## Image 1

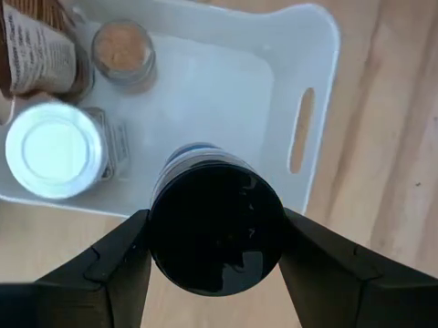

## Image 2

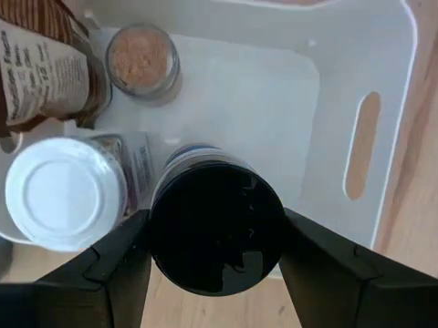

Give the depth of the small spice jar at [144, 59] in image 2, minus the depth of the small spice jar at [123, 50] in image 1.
-0.028 metres

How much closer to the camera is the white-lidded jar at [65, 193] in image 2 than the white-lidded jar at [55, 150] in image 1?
0.025 metres

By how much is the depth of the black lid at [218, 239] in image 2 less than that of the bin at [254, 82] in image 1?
0.155 metres

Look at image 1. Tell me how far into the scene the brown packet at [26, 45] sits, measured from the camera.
0.143 metres

